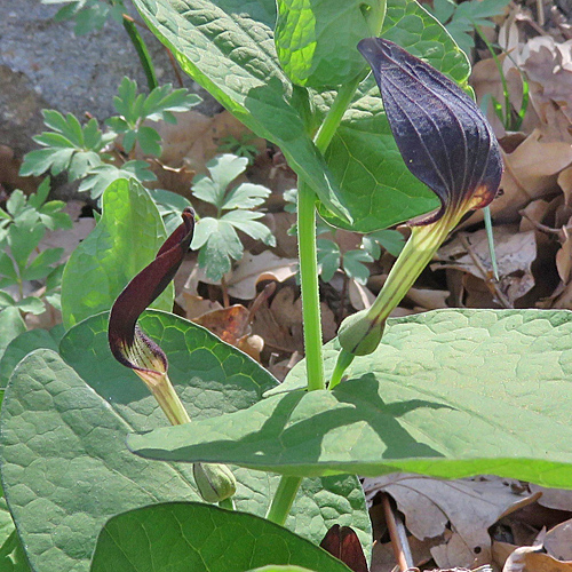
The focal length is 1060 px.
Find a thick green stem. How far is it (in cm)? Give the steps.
Location: (311, 284)
Edges: (280, 524), (346, 85)
Size in the image = sqrt((346 - 280)^2 + (524 - 85)^2) = 444 px
Real size ≈ 5.9 cm
Depth = focal length * real size / size in the image = 1060 * 5.9 / 444 = 14.1 cm
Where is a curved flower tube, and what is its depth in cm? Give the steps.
Location: (436, 161)
Edges: (333, 384), (443, 76)
Size in the image = sqrt((443 - 333)^2 + (384 - 76)^2) = 327 px
Real size ≈ 4.0 cm
Depth = focal length * real size / size in the image = 1060 * 4.0 / 327 = 13.0 cm
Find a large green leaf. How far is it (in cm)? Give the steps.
Location: (113, 253)
Edges: (69, 327), (147, 191)
Size in the image = sqrt((147 - 69)^2 + (327 - 191)^2) = 157 px
Real size ≈ 2.6 cm
Depth = focal length * real size / size in the image = 1060 * 2.6 / 157 = 17.6 cm
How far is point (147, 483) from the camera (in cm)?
15.4
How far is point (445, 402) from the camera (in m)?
0.132
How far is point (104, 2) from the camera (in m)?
0.253
